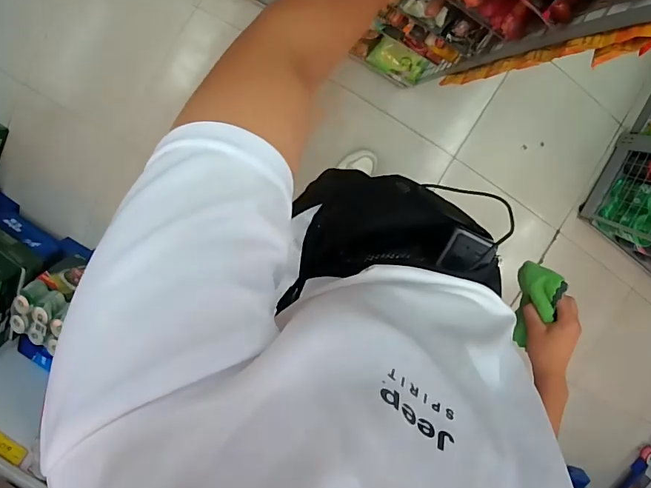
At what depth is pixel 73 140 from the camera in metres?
1.459

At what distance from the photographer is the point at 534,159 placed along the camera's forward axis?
1.450 meters

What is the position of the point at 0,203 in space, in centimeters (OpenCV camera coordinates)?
(-117.9, -15.3, 132.2)

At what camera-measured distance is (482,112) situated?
140.4 centimetres

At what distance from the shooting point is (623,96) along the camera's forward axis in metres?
1.334

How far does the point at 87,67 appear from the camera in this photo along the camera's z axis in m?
1.386

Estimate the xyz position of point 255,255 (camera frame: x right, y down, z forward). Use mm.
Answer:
(-32, 5, 204)

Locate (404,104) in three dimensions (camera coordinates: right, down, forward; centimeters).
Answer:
(24.6, -45.3, 141.3)

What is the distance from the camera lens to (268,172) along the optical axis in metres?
0.239

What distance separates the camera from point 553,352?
539 millimetres

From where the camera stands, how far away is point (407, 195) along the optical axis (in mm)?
474

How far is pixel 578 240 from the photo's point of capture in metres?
1.528
